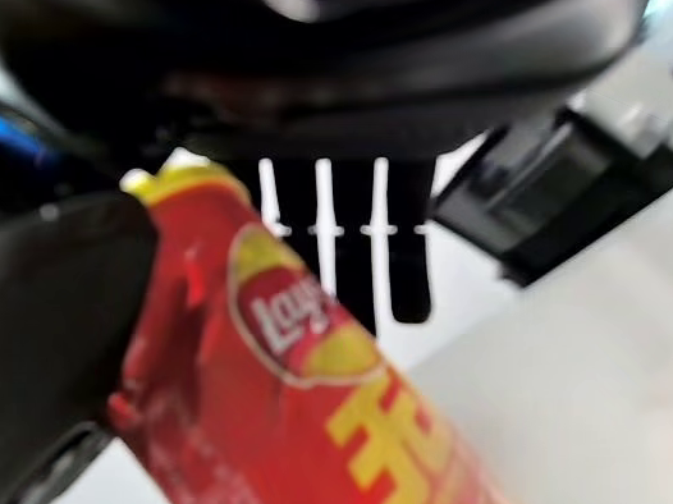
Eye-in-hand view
1. I'm wondering how far point 242,314 is from point 229,421. In centimetres, please.
2.2 centimeters
2. Any idea how far point 250,415 is from point 228,298? In centimetres, please.
2.5 centimeters
3. Does the camera see point 384,132 from a shorter distance than point 242,314?
Yes
4. the depth at point 250,415? In centimetres, please.
8.3 centimeters
5. Point 143,191 is how far from the camera? In centimetres, please.
9.2 centimeters
6. Can you tell how far point 277,466 is from the camera? In centimetres, please.
8.1 centimeters
